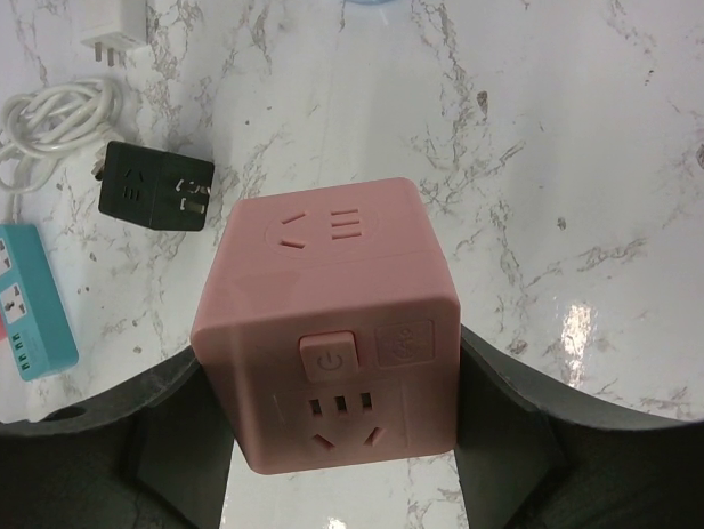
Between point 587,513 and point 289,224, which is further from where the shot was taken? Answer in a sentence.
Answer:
Between point 587,513 and point 289,224, the one that lies farther from the camera is point 289,224.
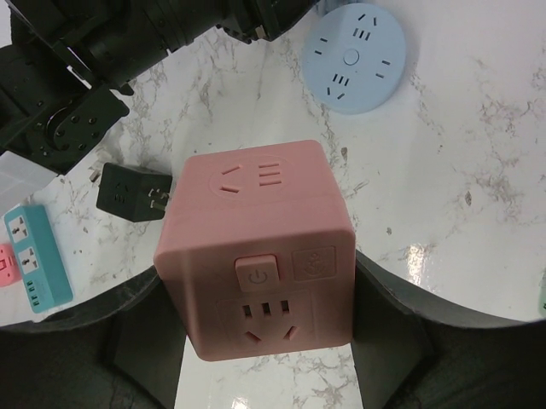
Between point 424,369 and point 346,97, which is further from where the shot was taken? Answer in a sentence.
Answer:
Between point 424,369 and point 346,97, the one that lies farther from the camera is point 346,97.
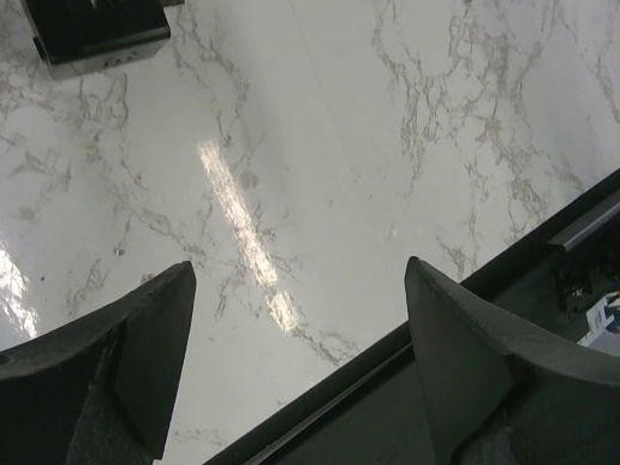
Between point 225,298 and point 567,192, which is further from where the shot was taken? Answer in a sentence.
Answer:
Between point 225,298 and point 567,192, the one that lies farther from the camera is point 567,192.
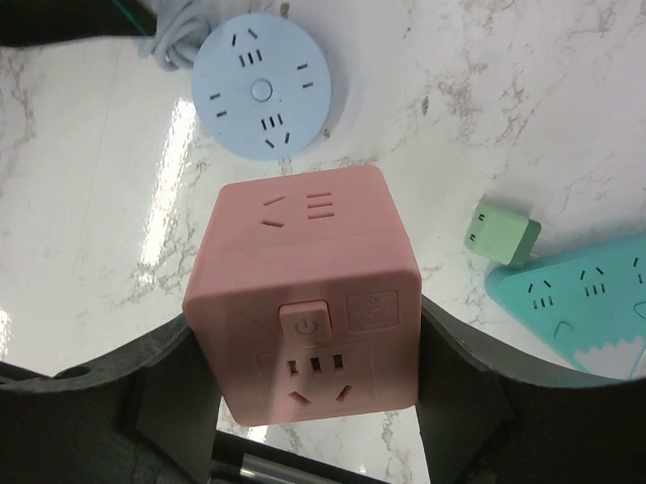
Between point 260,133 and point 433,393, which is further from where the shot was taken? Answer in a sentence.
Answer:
Between point 260,133 and point 433,393, the one that lies farther from the camera is point 260,133.
